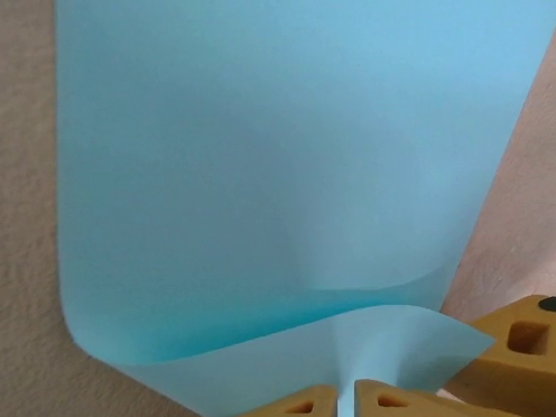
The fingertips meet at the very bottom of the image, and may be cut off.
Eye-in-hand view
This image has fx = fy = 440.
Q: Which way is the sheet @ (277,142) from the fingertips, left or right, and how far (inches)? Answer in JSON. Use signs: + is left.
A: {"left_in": 0.4}
